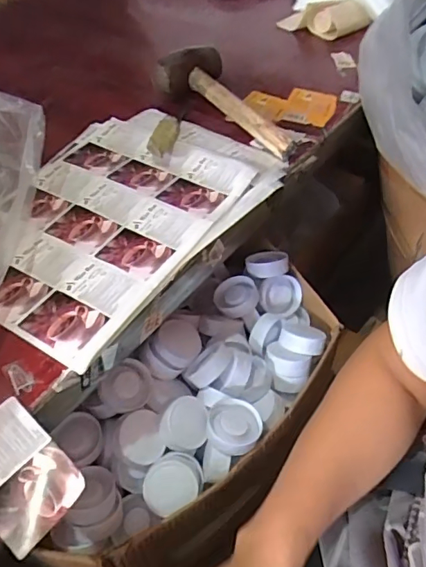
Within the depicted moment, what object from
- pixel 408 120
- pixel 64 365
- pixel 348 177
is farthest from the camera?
pixel 348 177

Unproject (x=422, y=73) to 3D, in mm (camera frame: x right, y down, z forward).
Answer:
(297, -298, 693)

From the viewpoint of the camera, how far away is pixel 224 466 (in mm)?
590

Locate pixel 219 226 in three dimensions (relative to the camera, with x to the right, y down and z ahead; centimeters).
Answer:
(0.8, -6.8, 58.8)

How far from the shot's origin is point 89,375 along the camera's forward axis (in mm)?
484

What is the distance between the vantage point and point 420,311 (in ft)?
1.22

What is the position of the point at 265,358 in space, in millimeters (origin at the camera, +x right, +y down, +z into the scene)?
(76, 109, 714)

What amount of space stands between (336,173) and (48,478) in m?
0.91

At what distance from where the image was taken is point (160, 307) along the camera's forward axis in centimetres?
55.1

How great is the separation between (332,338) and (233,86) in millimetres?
442

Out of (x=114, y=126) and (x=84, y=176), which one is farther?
(x=114, y=126)

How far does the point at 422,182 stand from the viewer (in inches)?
26.54

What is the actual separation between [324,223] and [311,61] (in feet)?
1.25

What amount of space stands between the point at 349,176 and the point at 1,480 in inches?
38.25

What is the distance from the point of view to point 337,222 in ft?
4.00

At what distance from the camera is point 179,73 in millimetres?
763

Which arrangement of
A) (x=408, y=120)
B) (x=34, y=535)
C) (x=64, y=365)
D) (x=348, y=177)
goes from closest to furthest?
(x=34, y=535) < (x=64, y=365) < (x=408, y=120) < (x=348, y=177)

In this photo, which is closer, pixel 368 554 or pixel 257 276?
pixel 368 554

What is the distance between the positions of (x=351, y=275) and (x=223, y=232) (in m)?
0.81

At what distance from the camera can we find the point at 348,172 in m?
1.13

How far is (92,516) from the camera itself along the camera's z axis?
0.57 meters

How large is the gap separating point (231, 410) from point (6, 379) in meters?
0.28

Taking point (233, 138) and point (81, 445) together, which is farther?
point (233, 138)
